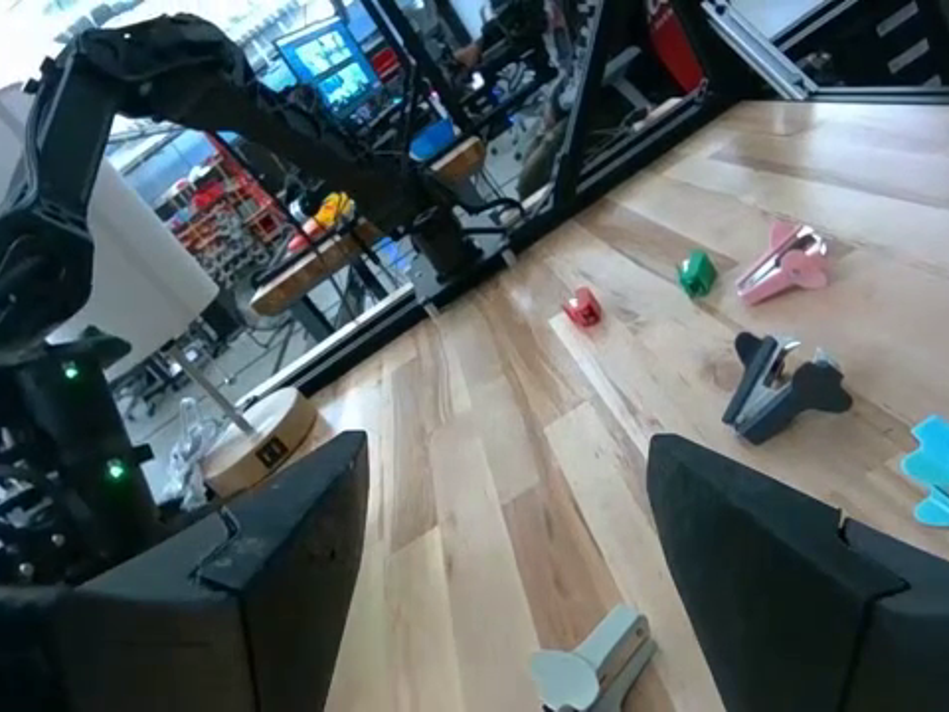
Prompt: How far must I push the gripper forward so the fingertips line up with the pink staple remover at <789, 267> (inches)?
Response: roughly 11.1 inches

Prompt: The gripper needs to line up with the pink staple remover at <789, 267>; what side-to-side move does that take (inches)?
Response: right by 7.4 inches

